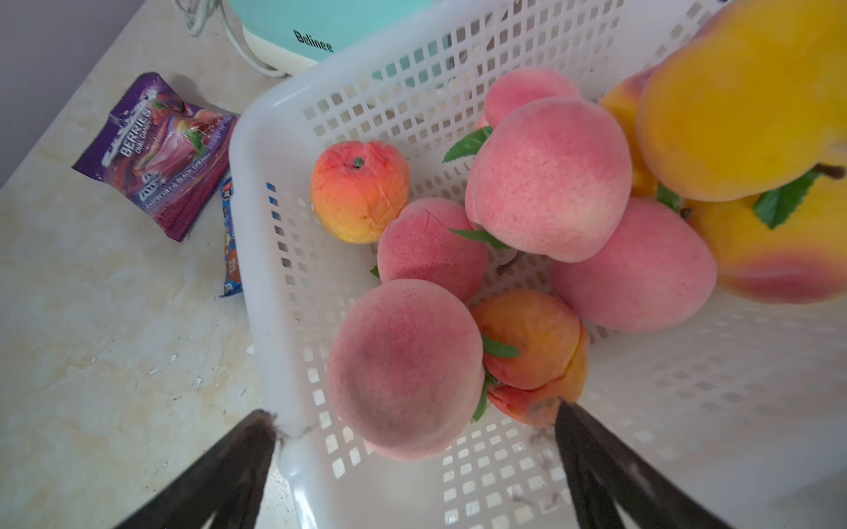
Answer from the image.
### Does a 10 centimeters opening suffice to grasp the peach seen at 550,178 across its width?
Yes.

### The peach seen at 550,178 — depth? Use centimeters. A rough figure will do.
13 centimeters.

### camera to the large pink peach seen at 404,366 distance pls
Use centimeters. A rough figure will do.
12 centimeters.

